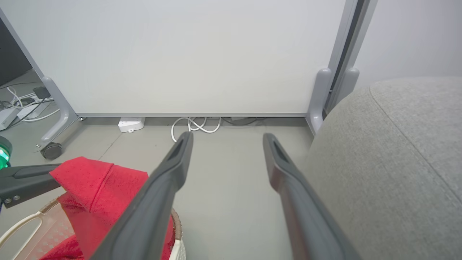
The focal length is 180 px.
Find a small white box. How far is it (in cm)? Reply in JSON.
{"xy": [130, 124], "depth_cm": 72.3}
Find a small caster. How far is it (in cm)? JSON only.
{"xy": [52, 152], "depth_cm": 62.5}
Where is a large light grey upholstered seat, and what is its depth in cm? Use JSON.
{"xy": [382, 167], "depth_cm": 17.5}
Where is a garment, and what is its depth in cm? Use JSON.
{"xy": [101, 184], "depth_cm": 20.0}
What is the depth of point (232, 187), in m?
0.511
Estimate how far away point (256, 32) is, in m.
0.472
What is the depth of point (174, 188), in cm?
8.0
